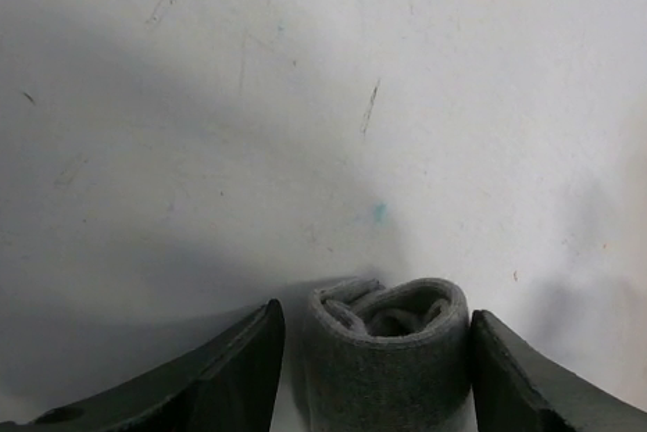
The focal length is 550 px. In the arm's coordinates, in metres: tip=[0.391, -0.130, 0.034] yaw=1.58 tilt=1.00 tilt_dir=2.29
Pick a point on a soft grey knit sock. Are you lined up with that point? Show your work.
Soft grey knit sock: at (385, 352)
Spot straight below the gripper: (374, 319)
Error right in the picture: about -0.013 m, after correcting for the viewing angle (in raw pixels, the point is right of the landing spot)
Error up in the picture: about 0.000 m
Picture right, in the arm's axes = (cos(yaw), sin(yaw)) = (cos(1.58), sin(1.58)) = (-0.009, 1.000)
Picture up, in the arm's axes = (-sin(yaw), cos(yaw)) = (-1.000, -0.009)
Move = error right * picture right + error up * picture up = -0.013 * (-0.009, 1.000) + 0.000 * (-1.000, -0.009) = (0.000, -0.013) m
New position = tip + move = (0.391, -0.130) + (0.000, -0.013) = (0.391, -0.143) m
Length of the move = sqrt(0.000^2 + (-0.013)^2) = 0.013 m
Lined up (within 0.02 m)? 0.013 < 0.02, so yes
